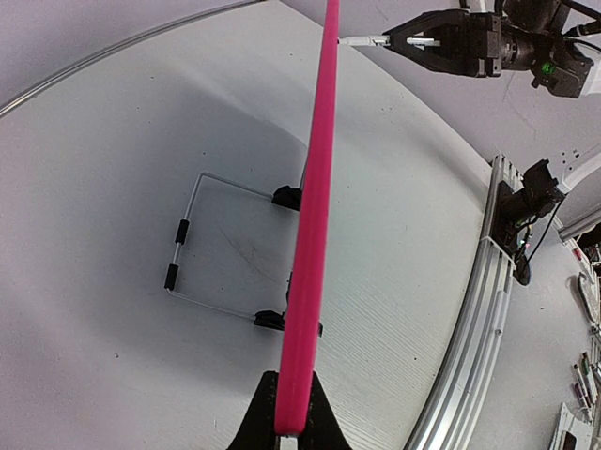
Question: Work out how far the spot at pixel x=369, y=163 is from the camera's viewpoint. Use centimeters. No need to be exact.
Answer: around 51cm

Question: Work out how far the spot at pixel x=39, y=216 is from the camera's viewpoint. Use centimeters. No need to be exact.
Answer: around 29cm

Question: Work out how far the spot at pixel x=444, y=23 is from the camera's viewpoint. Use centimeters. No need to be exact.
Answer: around 24cm

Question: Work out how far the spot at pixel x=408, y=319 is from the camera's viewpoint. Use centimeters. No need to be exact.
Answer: around 40cm

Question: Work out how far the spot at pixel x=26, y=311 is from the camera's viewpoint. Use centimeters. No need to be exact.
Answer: around 24cm

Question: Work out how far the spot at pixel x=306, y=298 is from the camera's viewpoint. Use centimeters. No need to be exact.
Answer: around 6cm

